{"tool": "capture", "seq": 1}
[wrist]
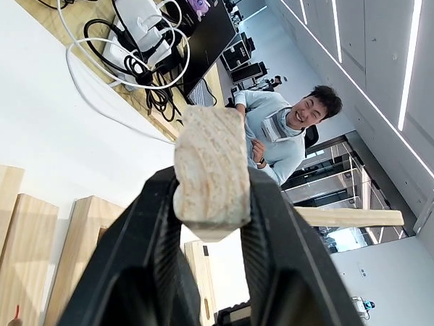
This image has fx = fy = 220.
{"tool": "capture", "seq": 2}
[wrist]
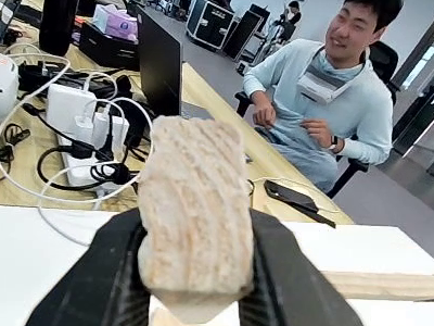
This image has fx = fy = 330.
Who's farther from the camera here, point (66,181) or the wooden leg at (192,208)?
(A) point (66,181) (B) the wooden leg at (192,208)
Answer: (A)
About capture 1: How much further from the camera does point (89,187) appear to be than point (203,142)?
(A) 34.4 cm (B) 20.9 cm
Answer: (B)
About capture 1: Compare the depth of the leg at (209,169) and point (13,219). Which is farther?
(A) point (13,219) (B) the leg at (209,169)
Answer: (A)
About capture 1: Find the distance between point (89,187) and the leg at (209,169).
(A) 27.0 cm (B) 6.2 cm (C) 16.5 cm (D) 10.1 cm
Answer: (A)
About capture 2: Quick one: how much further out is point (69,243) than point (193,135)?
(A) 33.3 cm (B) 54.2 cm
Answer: (A)
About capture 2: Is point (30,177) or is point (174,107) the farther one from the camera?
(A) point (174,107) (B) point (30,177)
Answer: (A)
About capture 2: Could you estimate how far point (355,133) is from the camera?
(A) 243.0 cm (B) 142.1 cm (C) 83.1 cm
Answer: (B)
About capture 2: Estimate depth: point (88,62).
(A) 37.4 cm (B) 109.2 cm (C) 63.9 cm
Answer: (B)
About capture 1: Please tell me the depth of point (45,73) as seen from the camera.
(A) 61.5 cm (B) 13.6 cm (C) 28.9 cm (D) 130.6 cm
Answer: (C)
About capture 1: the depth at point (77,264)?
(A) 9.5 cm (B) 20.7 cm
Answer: (B)
